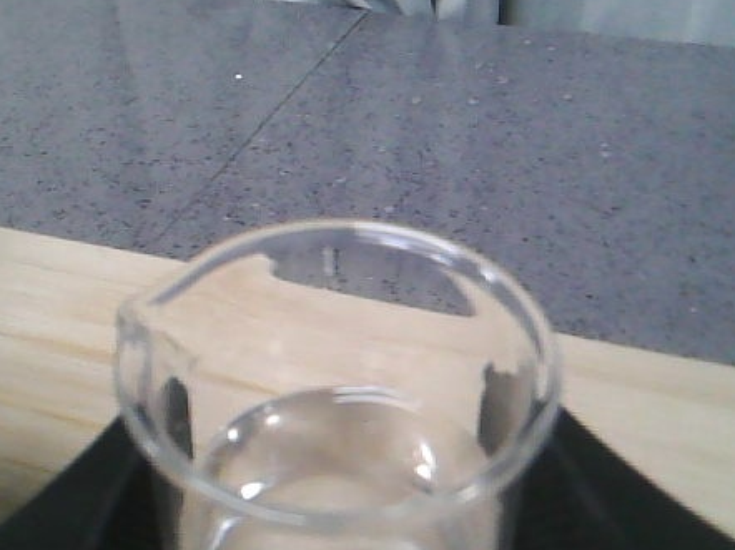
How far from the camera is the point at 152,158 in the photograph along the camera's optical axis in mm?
357

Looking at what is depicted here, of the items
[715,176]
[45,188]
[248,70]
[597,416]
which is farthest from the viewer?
[248,70]

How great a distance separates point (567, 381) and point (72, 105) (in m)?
0.292

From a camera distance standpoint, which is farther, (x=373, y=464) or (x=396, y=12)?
(x=396, y=12)

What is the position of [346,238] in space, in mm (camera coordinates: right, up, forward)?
(-3, 5, 116)

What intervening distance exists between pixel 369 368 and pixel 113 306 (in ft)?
0.463

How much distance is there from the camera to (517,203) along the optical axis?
0.333 meters

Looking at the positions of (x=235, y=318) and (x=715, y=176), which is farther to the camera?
(x=715, y=176)

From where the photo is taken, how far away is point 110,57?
17.89 inches

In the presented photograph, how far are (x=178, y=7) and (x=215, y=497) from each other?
50.0 cm

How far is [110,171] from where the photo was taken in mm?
347

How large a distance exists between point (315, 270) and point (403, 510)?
41 millimetres

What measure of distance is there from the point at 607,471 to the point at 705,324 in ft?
0.666

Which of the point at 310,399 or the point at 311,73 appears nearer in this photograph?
the point at 310,399

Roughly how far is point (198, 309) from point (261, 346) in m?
0.012

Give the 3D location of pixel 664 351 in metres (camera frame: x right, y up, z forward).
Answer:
(0.093, -0.024, 0.263)

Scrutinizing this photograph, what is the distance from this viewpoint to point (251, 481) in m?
0.129

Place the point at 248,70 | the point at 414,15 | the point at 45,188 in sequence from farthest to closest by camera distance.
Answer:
the point at 414,15 > the point at 248,70 > the point at 45,188

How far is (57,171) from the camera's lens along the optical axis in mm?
346

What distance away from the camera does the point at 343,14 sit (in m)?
0.523

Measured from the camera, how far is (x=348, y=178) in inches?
13.64

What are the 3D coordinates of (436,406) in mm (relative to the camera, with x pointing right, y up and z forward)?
(10, -20, 125)

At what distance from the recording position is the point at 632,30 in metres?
0.509
